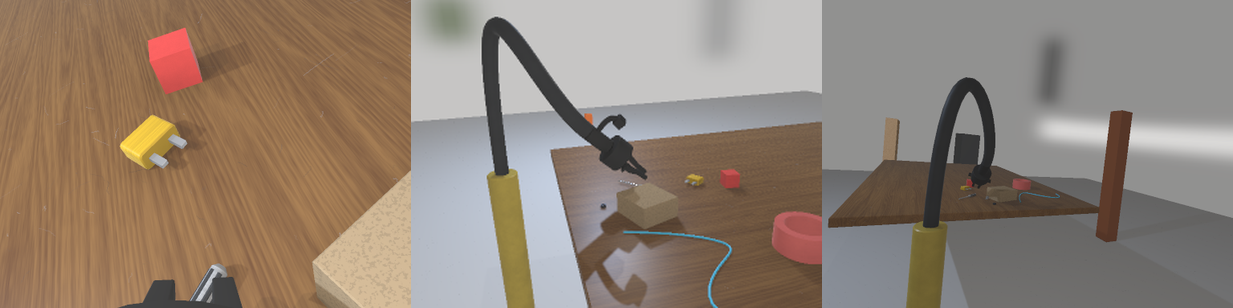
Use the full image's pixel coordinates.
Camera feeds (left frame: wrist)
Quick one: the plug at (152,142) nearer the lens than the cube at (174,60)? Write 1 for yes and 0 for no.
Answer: 1
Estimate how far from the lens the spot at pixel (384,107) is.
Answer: roughly 25 cm
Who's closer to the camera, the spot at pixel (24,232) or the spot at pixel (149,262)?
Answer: the spot at pixel (149,262)
